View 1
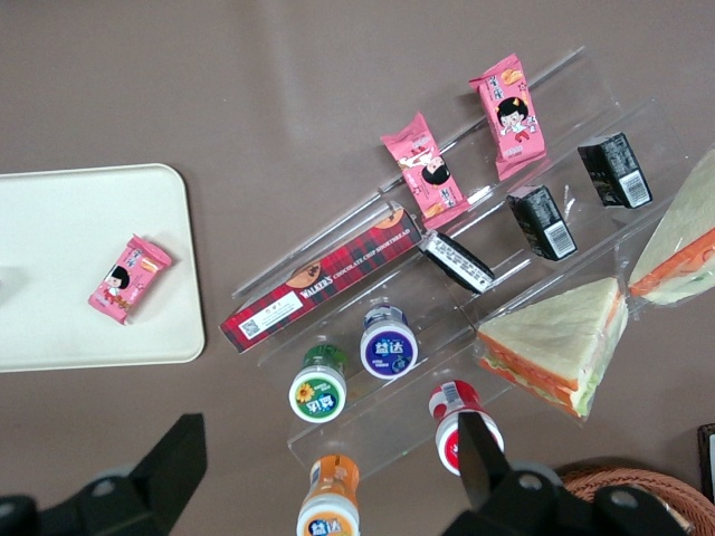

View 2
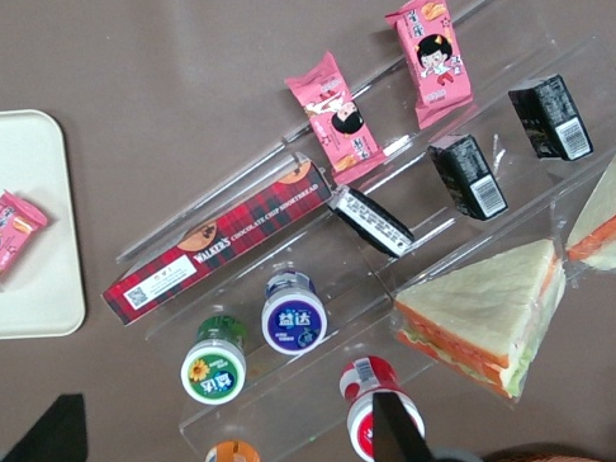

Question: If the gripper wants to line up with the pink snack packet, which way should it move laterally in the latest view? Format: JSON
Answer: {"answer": "right"}

